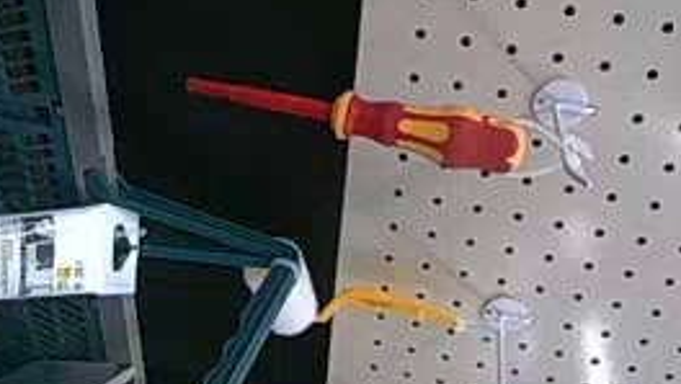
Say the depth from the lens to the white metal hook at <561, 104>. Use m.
0.355 meters.

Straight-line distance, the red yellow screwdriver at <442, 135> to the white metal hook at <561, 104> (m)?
0.105 meters.

